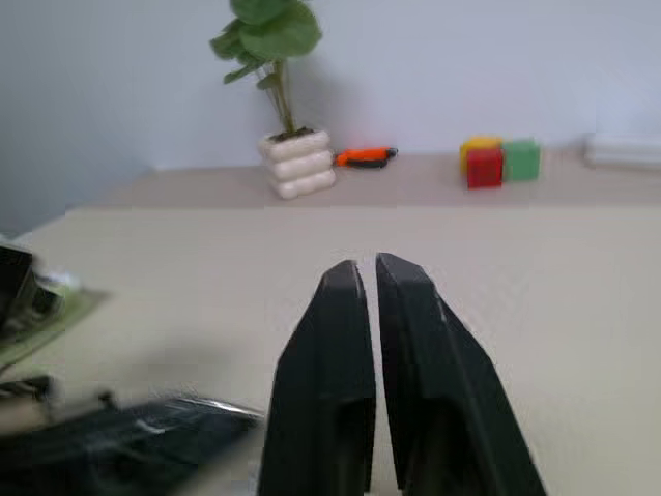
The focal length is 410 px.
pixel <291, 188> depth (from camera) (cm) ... 56.6
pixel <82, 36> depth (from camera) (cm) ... 74.1
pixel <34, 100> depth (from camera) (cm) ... 82.0
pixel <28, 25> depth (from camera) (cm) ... 75.7
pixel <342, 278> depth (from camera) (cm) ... 8.1
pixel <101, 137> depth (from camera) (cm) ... 81.7
